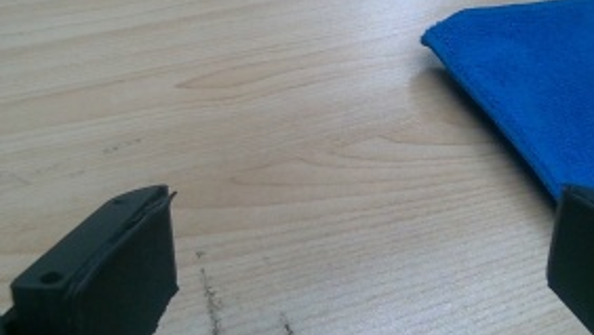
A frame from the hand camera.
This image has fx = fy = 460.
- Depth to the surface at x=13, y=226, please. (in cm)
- about 15.6 cm
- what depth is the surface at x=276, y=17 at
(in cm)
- about 23.2 cm
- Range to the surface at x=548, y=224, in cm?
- about 16.5 cm
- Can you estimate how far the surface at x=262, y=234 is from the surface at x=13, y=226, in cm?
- about 8.4 cm
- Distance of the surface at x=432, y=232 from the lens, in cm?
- about 16.0 cm
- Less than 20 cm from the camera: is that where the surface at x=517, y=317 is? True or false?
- true
